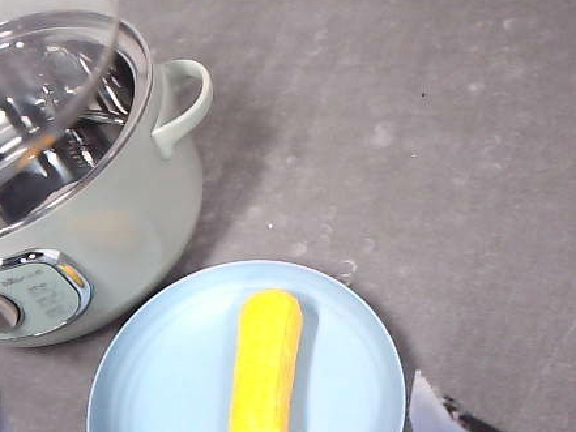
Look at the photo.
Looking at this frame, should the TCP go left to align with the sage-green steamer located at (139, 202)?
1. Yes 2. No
1

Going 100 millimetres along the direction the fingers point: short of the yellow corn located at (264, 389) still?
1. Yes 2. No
1

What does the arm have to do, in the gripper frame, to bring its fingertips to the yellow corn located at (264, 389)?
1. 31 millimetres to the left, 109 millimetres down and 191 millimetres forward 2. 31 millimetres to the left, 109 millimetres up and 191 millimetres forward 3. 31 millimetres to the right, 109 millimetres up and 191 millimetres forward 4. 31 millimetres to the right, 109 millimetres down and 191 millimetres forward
4

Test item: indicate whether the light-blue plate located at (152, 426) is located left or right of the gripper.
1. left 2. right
1

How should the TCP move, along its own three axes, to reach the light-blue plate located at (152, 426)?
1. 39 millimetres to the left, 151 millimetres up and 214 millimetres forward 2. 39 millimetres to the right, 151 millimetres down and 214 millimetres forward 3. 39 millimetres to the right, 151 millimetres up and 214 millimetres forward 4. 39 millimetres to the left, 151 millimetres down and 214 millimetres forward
4

